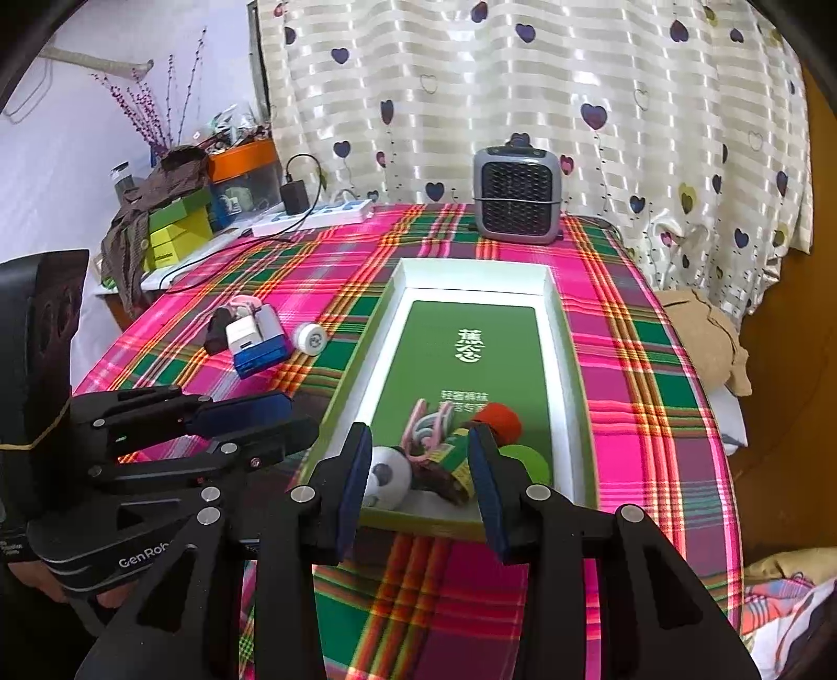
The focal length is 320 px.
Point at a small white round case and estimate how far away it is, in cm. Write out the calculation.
Position in the image: (310, 338)
Edges: (293, 330), (325, 345)
Span in the image = √((325 − 293)² + (345 − 330)²) = 35 px
Real span ≈ 3.1 cm
Distance from the camera = focal length × real span ÷ span in the image = 320 × 3.1 ÷ 35 = 28.3 cm
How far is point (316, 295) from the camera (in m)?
0.355
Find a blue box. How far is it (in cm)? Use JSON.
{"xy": [261, 355], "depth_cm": 26.0}
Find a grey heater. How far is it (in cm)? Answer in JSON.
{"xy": [516, 196], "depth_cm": 36.7}
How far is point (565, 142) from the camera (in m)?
0.539
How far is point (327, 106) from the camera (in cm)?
60.7
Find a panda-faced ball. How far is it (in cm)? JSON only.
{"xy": [387, 474], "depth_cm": 15.5}
